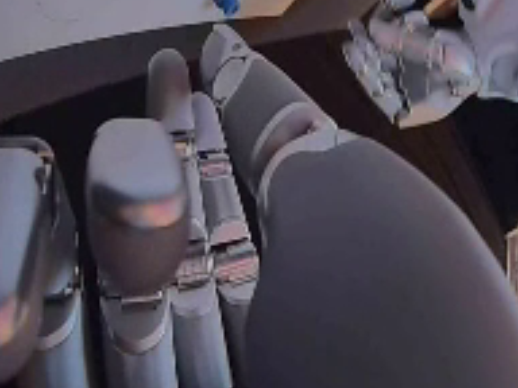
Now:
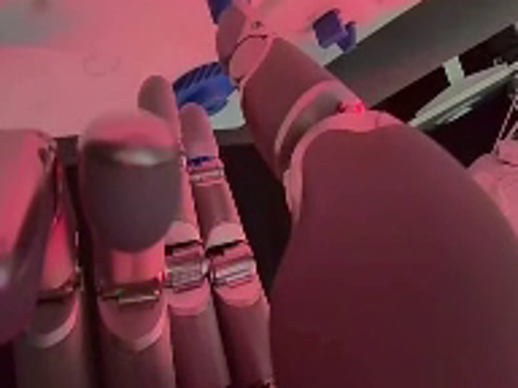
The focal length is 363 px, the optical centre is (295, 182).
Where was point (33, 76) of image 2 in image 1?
out of view
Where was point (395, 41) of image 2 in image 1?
out of view
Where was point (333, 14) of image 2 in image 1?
out of view
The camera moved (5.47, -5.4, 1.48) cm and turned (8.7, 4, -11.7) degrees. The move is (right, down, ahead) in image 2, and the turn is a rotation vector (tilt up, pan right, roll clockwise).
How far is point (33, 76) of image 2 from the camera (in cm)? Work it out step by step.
Same point in image 1: out of view, so can't triangulate
Estimated depth: about 17.3 cm
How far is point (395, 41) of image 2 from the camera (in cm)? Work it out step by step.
Same point in image 1: out of view, so can't triangulate
Estimated depth: about 43.3 cm
